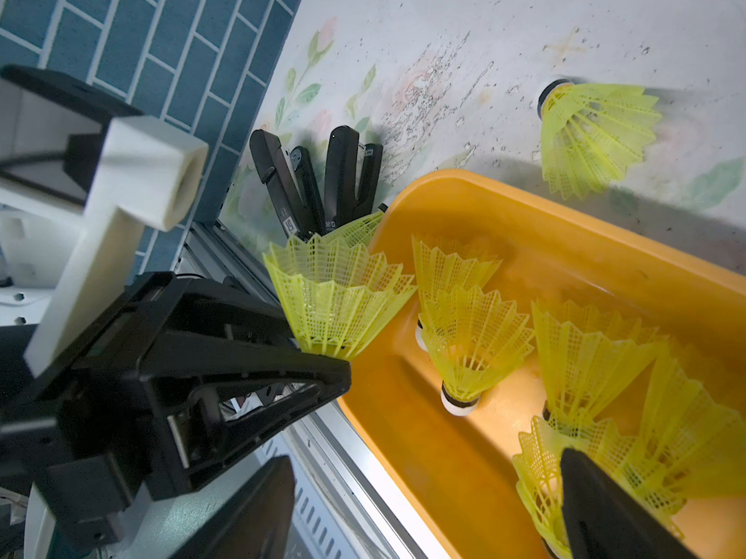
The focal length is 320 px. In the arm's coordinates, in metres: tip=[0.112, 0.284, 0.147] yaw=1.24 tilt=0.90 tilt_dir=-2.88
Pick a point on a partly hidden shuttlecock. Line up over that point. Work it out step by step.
Partly hidden shuttlecock: at (599, 119)
Going straight down, the gripper lands at: (541, 414)
Gap right in the picture ≈ 0.053 m
Gap up in the picture ≈ 0.170 m
Picture right, in the arm's axes = (cos(yaw), sin(yaw)) = (cos(1.24), sin(1.24)) = (0.325, 0.946)
Picture up, in the arm's axes = (-sin(yaw), cos(yaw)) = (-0.946, 0.325)
Move = gap right · picture right + gap up · picture up = 0.053 · (0.325, 0.946) + 0.170 · (-0.946, 0.325) = (-0.144, 0.105) m
New position = tip + move = (0.112, 0.284) + (-0.144, 0.105) = (-0.032, 0.389) m
Distance to move = √((-0.144)² + 0.105²) = 0.178 m
Lined up already (within 0.02 m)? 0.178 ≥ 0.02, so no
